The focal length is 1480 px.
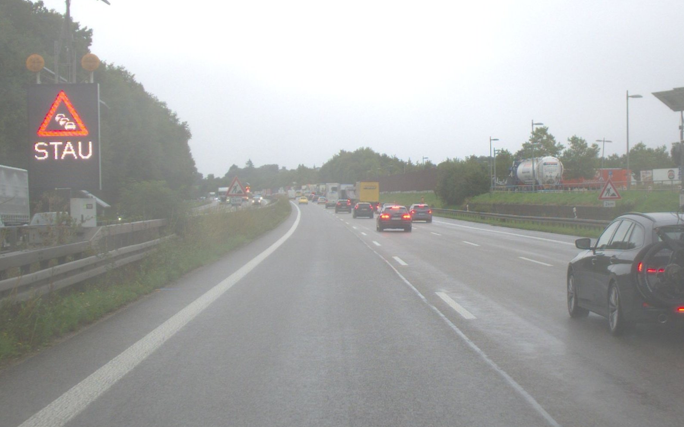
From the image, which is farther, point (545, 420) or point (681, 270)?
point (681, 270)

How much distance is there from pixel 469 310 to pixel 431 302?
189cm

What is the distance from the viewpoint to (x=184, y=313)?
2114 cm

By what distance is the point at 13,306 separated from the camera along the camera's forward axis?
1545 cm

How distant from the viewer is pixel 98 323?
61.1 ft

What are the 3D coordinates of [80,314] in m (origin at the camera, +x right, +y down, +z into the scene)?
(-3.12, 1.20, 17.68)

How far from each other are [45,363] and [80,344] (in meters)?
2.04

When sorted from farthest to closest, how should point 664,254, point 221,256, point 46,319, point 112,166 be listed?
1. point 221,256
2. point 112,166
3. point 46,319
4. point 664,254

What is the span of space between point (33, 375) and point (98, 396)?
67.9 inches

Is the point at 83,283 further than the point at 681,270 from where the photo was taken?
Yes

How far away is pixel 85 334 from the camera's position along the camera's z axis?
57.6 feet

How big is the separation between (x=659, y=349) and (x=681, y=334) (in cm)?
28

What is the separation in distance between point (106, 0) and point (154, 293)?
27.9 feet

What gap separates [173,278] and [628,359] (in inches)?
520

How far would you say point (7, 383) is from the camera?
1294 centimetres

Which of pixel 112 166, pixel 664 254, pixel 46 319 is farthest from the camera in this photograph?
pixel 112 166

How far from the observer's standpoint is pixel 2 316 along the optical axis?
575 inches

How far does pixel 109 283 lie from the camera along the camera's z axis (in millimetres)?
22453

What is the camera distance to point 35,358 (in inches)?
587

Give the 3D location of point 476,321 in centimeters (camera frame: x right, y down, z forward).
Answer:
(180, 144, 1981)

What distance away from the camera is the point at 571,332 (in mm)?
18194

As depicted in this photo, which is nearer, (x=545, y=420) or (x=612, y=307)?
(x=545, y=420)

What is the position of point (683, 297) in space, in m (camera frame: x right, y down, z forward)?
(3.51, 0.86, 15.21)
